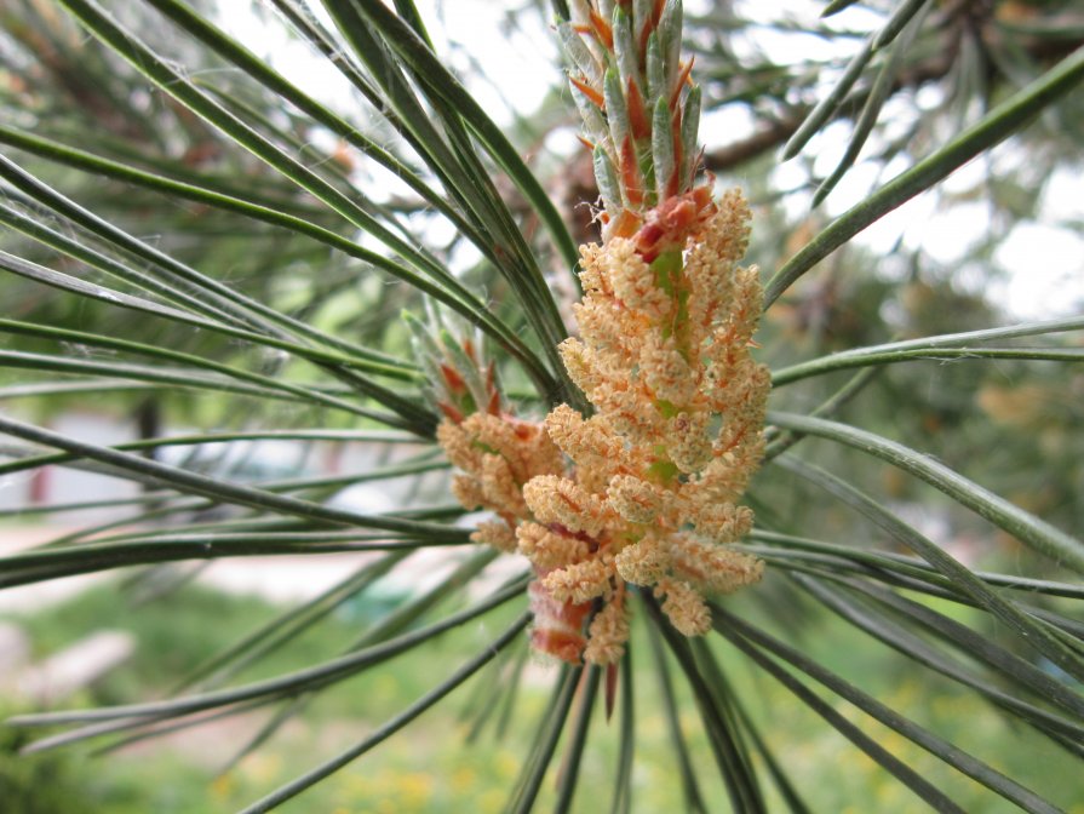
**Length of the yellow pollen cone cluster at pixel (636, 439) (longest side)?**
3.8 centimeters

**what is distance of the yellow pollen cone cluster at pixel (636, 439) to the camera**
8.3 centimeters

**Hey, how wide's the yellow pollen cone cluster at pixel (636, 439)?**
2.4 centimeters

